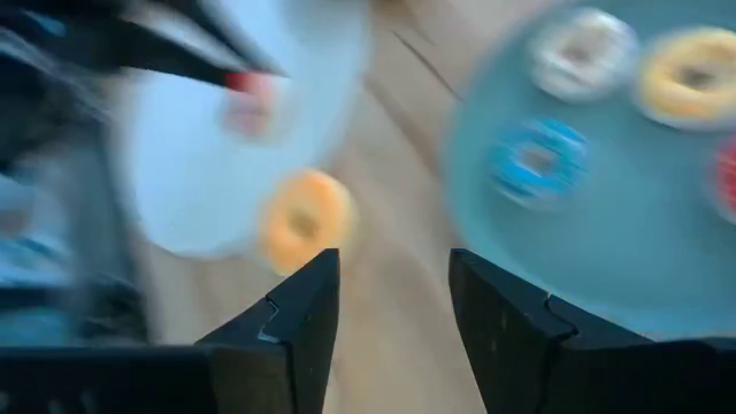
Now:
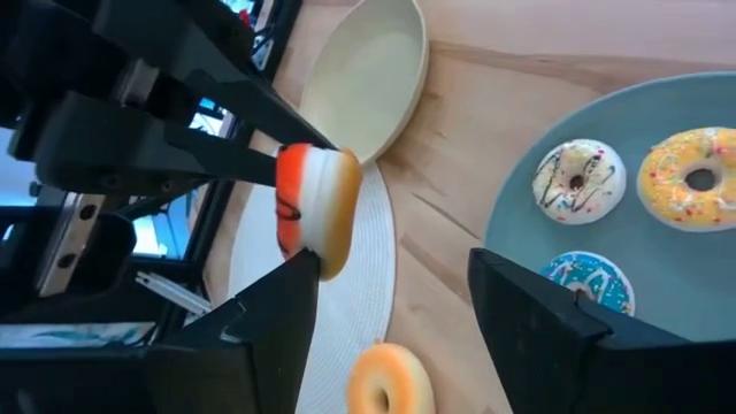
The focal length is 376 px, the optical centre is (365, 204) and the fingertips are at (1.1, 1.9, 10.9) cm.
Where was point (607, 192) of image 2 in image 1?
[610, 71]
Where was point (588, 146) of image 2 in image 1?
[608, 21]
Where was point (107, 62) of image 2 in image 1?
out of view
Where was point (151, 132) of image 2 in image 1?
out of view
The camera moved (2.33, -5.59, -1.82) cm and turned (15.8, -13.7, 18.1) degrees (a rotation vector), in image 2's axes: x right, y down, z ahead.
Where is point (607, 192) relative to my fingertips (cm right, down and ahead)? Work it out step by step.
In image 1: (610, 71)
Lens distortion: small
Corrected for the turn = (610, 71) rotated by (-15.8, 13.7, -18.1) degrees = (683, 76)
Disparity in y = 76 - 192 = -116 px
Pixels from centre = 76 - 204 = -128 px
Depth = (focal length · move down - pixels from centre · move ahead) / disparity = (376 · (-5.59) - (-128) · (-1.82)) / (-116) = (-2101.84 - 232.96) / (-116) = -2334.8 / (-116) = 20.1 cm
Right of the camera ≈ 13.1 cm
Down from the camera ≈ -0.6 cm
Offset = (right, down, depth) - fingertips = (13.1, -0.6, 20.1) - (1.1, 1.9, 10.9) = (12.0, -2.5, 9.2) cm
Is that point where the fingertips would close? no
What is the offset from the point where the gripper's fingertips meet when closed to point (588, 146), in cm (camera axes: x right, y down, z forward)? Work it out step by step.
In image 1: (608, 21)
Lens distortion: small
Corrected for the turn = (608, 21) rotated by (-15.8, 13.7, -18.1) degrees = (653, 34)
Disparity in y = 34 - 146 = -112 px
Pixels from centre = 34 - 204 = -170 px
Depth = (focal length · move down - pixels from centre · move ahead) / disparity = (376 · (-5.59) - (-170) · (-1.82)) / (-112) = (-2101.84 - 309.4) / (-112) = -2411.24 / (-112) = 21.5 cm
Right of the camera = (x - centre x) · depth / focal length = (588 - 365) · 21.5 / 376 = 12.8 cm
Down from the camera = (y - centre y) · depth / focal length = (146 - 204) · 21.5 / 376 = -3.3 cm
Offset = (right, down, depth) - fingertips = (12.8, -3.3, 21.5) - (1.1, 1.9, 10.9) = (11.7, -5.2, 10.6) cm
Is that point where the fingertips would close? no
